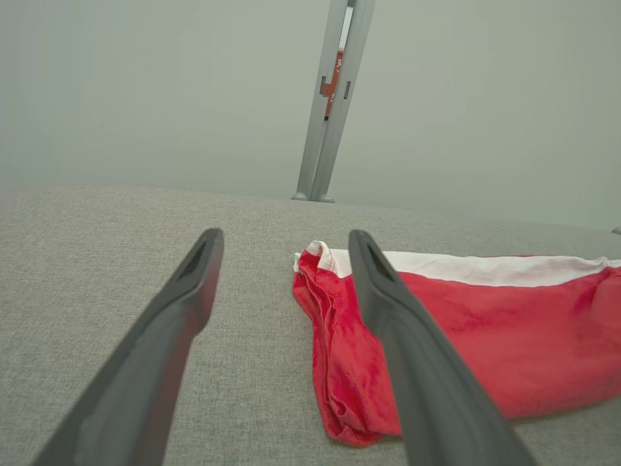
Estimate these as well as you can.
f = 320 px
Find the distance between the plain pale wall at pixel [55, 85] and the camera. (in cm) 53.8 cm
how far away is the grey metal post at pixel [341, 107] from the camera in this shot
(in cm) 67.0 cm
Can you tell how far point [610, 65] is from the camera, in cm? 72.7 cm
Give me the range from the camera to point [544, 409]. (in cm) 20.4 cm
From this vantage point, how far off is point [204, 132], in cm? 64.2 cm
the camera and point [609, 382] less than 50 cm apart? Yes
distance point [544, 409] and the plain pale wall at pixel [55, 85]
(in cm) 81.4 cm
